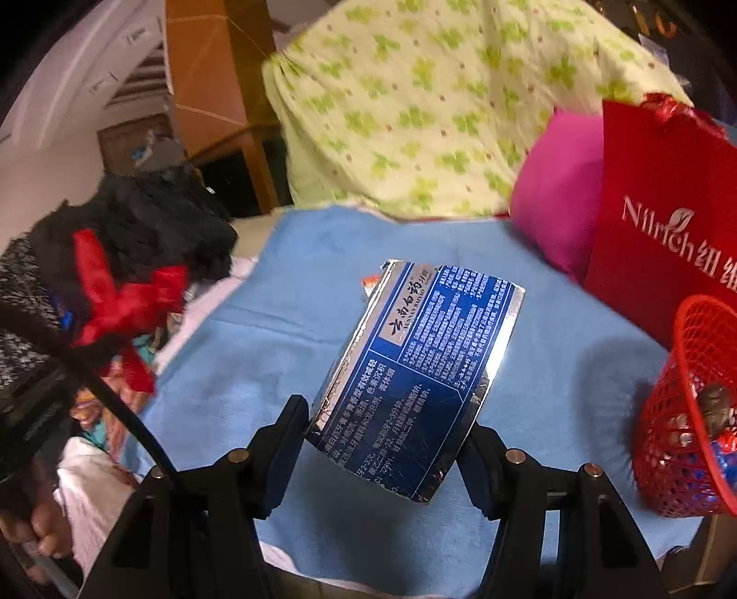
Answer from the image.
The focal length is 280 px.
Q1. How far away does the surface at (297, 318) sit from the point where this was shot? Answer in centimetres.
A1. 48.9

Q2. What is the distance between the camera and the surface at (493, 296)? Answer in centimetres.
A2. 9.9

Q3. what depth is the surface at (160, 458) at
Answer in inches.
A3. 2.4

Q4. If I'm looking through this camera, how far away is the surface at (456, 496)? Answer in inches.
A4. 8.5

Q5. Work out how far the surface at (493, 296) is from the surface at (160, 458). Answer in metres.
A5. 0.126

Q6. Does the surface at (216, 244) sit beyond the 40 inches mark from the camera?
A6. nope

